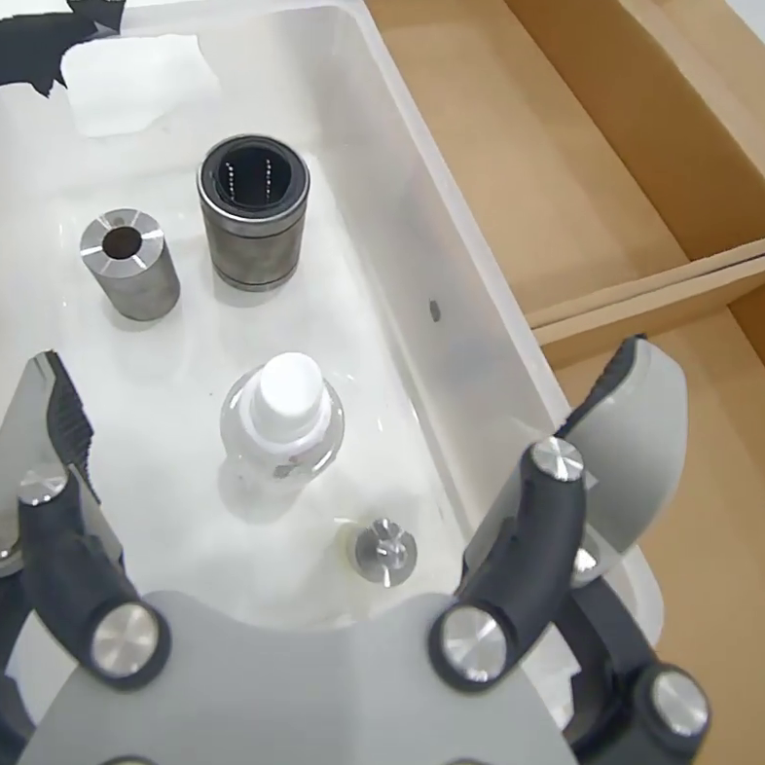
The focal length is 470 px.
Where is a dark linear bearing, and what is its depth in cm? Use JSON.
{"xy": [250, 211], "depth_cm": 20.5}
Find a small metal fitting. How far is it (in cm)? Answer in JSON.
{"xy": [382, 546], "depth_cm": 21.9}
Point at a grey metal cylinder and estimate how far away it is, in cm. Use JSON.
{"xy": [127, 265], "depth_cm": 21.2}
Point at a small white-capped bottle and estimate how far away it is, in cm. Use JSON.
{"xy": [283, 423], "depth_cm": 11.3}
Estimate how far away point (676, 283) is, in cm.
21.3
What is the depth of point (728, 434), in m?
0.255
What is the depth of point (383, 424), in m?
0.241
